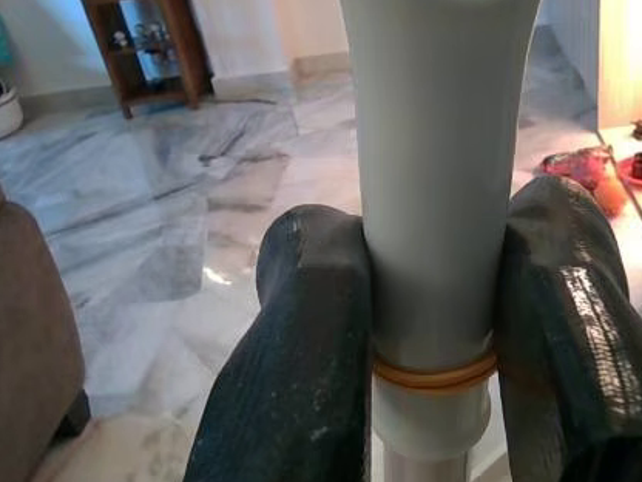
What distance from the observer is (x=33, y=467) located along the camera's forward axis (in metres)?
1.08

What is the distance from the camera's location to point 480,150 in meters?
0.07

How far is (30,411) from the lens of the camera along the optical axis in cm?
103.8

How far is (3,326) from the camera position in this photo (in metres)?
0.97

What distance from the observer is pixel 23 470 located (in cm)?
104.9

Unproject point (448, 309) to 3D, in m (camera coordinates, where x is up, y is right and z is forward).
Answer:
(-0.009, 0.018, 0.087)

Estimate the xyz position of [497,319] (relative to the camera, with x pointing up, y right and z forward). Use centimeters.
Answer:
(-1.1, 2.6, 9.1)

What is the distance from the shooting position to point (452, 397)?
0.10 meters

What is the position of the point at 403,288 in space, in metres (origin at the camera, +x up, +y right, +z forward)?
(-0.006, 0.011, 0.085)

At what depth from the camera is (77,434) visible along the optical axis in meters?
1.21

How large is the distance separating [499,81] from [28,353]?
3.533 ft

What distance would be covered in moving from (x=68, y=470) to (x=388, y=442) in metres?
1.18

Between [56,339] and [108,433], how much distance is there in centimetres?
21.8

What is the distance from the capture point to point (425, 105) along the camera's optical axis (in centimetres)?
7.0

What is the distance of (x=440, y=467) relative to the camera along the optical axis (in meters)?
0.12

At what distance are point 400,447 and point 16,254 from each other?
1.01 metres

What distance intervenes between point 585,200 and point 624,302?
0.095 feet
